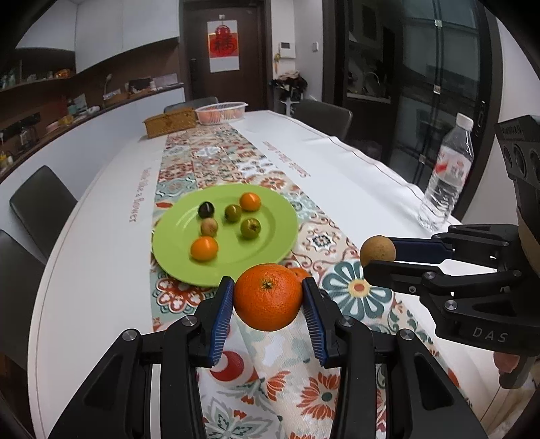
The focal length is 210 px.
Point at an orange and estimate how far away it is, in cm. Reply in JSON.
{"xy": [267, 296], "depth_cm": 10.2}
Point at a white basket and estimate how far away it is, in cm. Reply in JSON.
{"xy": [227, 111], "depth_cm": 87.1}
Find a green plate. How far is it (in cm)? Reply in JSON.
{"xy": [179, 226], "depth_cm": 30.7}
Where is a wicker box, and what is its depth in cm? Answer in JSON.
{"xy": [181, 119], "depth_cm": 82.5}
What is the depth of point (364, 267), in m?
0.13
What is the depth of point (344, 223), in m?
0.32
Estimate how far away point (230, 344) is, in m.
0.19
